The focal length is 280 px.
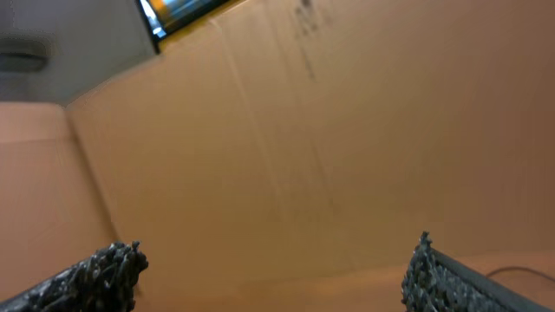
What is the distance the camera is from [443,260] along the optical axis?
79 mm

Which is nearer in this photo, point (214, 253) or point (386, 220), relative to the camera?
point (386, 220)

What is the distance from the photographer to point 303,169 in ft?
2.450

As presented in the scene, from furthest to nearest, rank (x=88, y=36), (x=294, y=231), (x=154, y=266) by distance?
1. (x=88, y=36)
2. (x=154, y=266)
3. (x=294, y=231)

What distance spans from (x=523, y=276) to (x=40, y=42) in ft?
14.999

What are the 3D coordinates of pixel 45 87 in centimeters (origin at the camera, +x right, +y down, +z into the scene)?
(-285.0, -83.0, 346.1)

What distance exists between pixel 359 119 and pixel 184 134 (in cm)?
51.6

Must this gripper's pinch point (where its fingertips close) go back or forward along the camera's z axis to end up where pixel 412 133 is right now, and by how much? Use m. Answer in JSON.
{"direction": "forward", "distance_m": 0.542}

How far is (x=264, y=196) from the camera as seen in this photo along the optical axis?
80.3cm

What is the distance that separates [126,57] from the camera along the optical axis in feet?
9.825

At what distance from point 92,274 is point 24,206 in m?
1.092

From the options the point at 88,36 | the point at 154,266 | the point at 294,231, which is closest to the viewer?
the point at 294,231

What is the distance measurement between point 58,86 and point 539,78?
430.1 centimetres

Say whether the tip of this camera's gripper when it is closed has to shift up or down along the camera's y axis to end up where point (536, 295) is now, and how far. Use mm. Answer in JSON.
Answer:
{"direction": "down", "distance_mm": 214}

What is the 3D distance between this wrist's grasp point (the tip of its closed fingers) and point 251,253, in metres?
0.809

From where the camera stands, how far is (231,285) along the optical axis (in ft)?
2.979

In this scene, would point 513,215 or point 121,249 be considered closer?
point 121,249

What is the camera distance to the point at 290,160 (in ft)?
2.476

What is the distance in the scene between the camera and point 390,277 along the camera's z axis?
2.219 ft

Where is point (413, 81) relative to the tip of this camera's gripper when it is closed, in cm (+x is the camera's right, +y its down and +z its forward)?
(30.4, -19.7, 52.1)

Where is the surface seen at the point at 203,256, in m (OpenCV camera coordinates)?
(-0.236, 0.338, 0.927)

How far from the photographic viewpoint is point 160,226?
0.970 metres

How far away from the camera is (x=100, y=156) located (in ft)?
3.331

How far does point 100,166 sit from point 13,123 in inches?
11.05

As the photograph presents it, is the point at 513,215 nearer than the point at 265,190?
Yes

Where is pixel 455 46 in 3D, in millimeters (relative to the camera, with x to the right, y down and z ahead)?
(374, -224, 577)

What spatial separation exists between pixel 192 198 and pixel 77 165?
516 millimetres
